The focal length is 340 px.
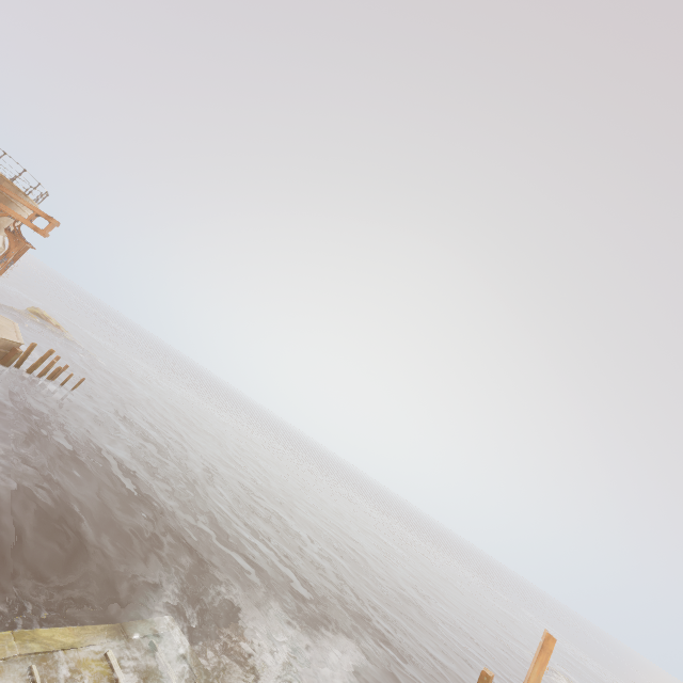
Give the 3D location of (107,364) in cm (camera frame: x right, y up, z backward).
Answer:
(-3303, -324, -4816)

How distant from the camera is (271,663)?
11125 mm

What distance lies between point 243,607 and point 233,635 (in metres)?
2.01

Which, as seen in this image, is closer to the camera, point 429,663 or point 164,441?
point 429,663

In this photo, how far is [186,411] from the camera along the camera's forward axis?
171 feet

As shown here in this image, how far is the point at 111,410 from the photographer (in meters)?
28.5

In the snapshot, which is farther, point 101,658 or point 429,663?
point 429,663

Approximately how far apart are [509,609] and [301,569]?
2790 inches

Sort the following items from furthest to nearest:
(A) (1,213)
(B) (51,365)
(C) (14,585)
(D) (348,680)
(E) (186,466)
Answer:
(E) (186,466), (B) (51,365), (A) (1,213), (D) (348,680), (C) (14,585)

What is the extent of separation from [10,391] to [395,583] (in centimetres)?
3413

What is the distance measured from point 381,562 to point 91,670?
3602 cm

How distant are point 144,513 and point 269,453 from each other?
53324 millimetres

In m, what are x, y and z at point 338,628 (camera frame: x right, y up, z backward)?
(-0.14, -14.50, -17.28)

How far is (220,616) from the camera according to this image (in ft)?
41.1

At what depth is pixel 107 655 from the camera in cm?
743

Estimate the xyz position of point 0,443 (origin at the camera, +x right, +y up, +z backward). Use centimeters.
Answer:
(-1422, -425, -1424)

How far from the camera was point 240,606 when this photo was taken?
13867mm

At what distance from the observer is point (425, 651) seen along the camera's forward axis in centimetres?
2136

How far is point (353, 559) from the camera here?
3133 centimetres

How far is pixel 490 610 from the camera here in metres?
52.1

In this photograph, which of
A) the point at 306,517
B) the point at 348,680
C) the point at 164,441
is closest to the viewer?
the point at 348,680

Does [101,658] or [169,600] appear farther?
[169,600]

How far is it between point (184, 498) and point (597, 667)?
310 ft
